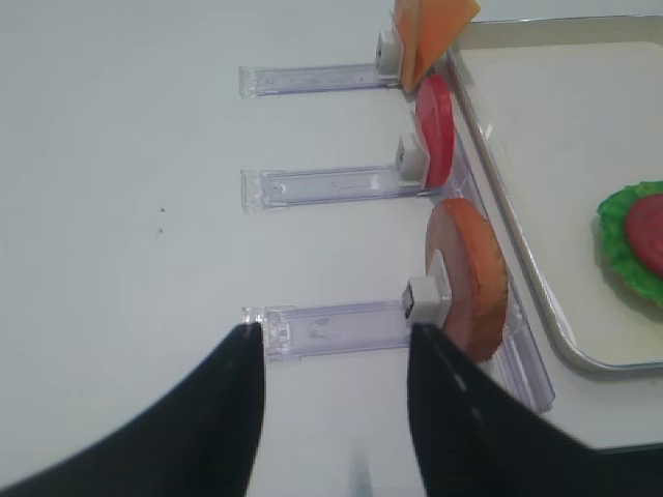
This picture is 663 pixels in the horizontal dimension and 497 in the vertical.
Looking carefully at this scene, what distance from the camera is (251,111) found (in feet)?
1.537

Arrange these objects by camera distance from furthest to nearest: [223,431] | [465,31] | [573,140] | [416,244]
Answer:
[465,31], [573,140], [416,244], [223,431]

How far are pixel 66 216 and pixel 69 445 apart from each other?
174mm

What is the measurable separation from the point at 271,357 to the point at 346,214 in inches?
5.00

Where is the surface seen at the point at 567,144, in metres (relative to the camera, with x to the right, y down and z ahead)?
(0.202, -0.070, 0.442)

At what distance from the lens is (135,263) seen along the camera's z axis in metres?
0.369

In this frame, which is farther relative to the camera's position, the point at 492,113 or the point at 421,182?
the point at 492,113

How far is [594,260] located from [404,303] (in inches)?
6.07

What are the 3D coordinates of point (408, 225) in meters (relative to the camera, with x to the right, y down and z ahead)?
(0.059, 0.000, 0.391)

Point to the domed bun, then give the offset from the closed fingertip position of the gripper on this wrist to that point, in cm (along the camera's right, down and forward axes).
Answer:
(471, 273), offset (7.0, -0.3, 13.8)

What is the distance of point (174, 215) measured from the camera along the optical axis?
39.5cm

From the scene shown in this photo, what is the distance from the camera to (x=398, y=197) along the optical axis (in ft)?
1.336

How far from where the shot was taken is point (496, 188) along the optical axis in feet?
1.336

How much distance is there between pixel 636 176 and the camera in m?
0.420

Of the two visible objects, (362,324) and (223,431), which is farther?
(362,324)

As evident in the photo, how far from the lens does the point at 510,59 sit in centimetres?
51.0

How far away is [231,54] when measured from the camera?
0.521 meters

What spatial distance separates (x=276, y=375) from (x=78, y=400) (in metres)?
0.120
